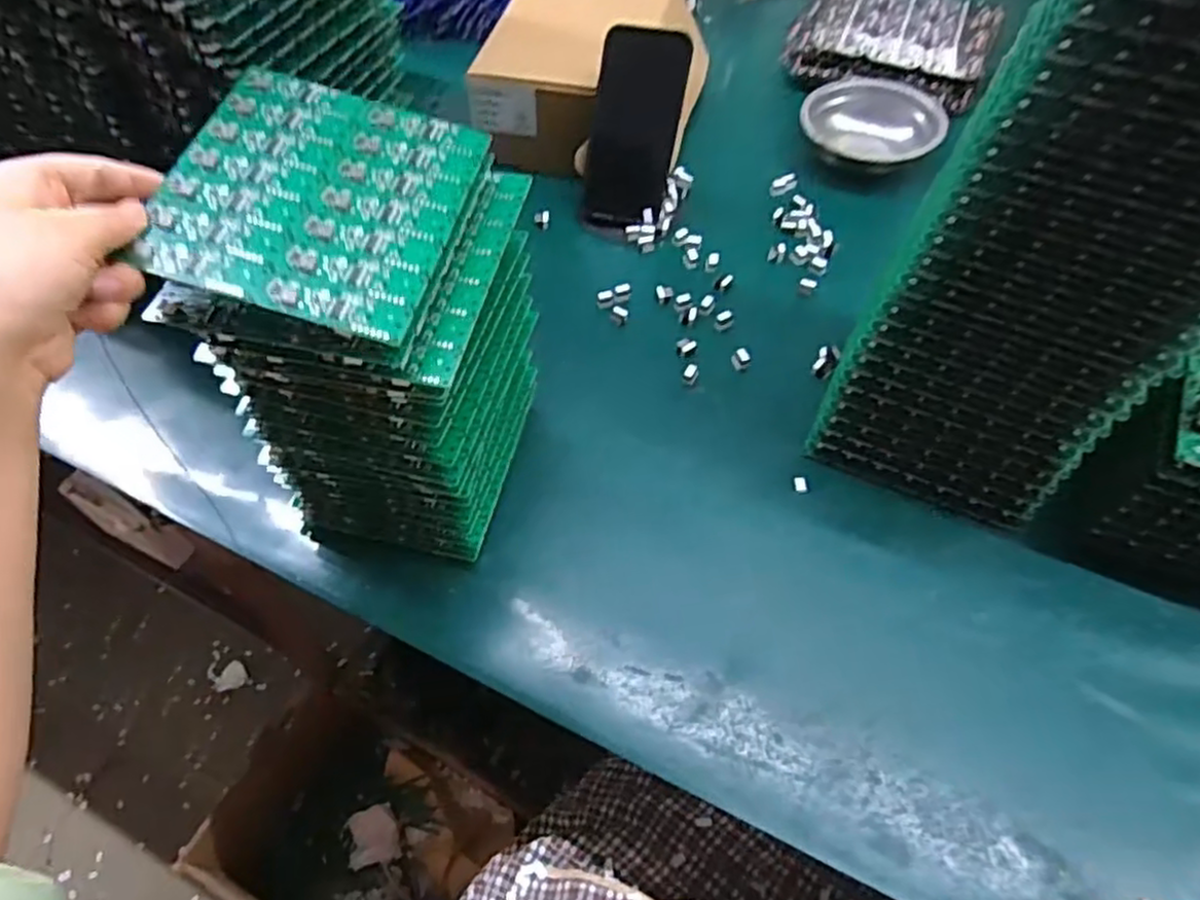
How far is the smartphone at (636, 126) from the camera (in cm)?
63.2
